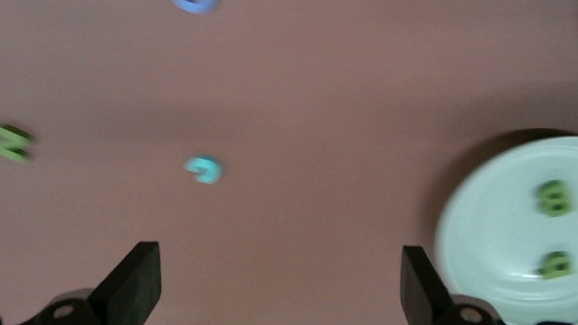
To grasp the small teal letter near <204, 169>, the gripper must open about three centimetres.
